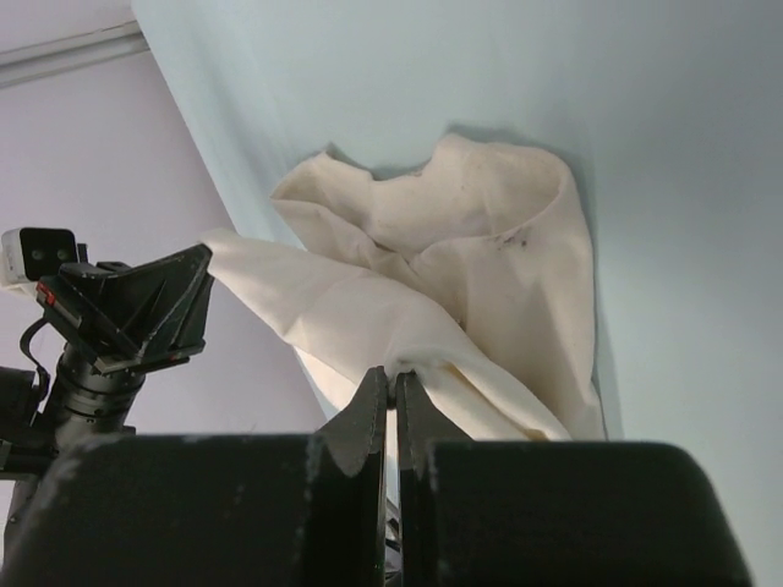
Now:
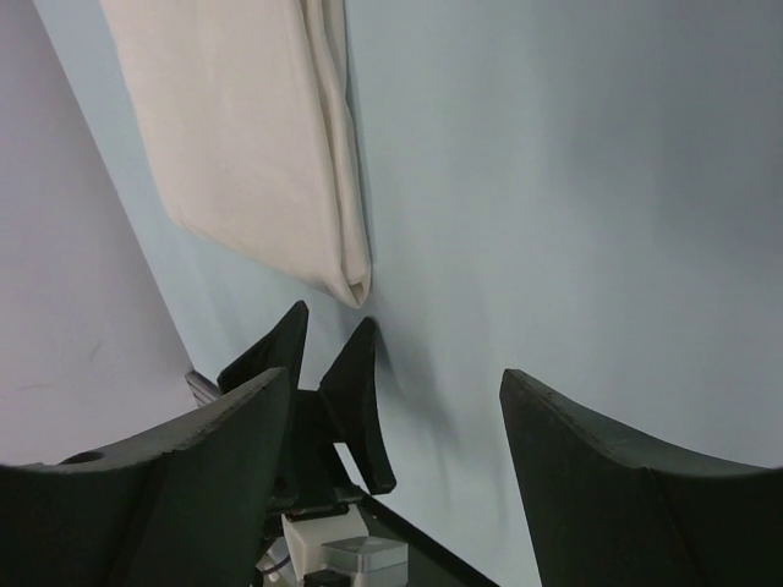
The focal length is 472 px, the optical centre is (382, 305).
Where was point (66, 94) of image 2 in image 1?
[213, 184]
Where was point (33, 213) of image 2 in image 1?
hidden
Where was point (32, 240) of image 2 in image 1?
hidden
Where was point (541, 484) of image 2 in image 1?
on the gripper
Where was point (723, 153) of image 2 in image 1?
out of view
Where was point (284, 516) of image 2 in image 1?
out of view
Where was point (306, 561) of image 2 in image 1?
out of view
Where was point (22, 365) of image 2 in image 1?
hidden
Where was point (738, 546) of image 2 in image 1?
on the gripper
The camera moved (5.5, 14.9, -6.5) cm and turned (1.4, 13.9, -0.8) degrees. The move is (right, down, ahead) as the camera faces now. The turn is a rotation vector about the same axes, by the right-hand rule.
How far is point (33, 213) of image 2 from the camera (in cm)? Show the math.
Match in image 1: hidden, so can't triangulate
Estimated depth ≈ 71.2 cm
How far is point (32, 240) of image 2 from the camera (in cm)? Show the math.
Match in image 1: hidden, so can't triangulate
Estimated depth ≈ 71.8 cm
